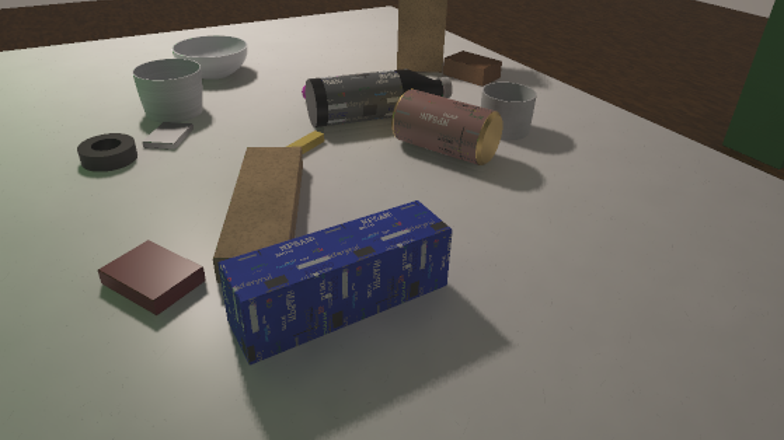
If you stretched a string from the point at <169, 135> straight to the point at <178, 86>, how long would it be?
About 0.071 m

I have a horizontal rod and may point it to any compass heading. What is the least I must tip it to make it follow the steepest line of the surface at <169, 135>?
About 1 deg

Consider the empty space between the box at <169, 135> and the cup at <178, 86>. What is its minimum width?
About 0.013 m

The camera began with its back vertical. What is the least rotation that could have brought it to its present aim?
About 34 deg

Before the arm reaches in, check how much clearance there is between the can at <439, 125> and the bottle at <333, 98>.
About 0.022 m

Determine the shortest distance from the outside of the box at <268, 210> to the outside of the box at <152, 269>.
About 0.010 m

